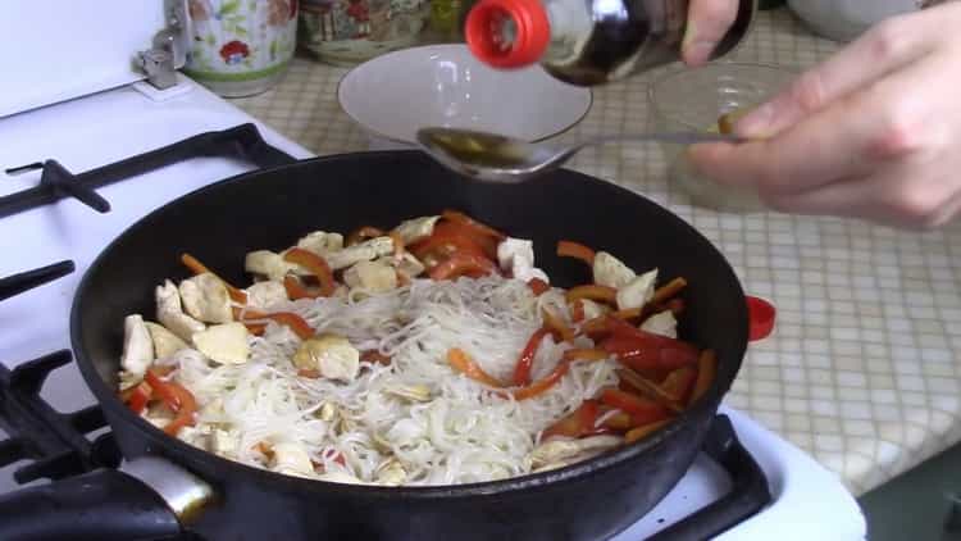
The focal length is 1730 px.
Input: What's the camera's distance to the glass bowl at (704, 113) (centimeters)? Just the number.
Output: 92.6
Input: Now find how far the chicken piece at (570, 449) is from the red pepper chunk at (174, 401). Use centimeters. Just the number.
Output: 15.2
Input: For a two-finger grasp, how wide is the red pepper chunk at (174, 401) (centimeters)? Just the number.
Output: 1.0
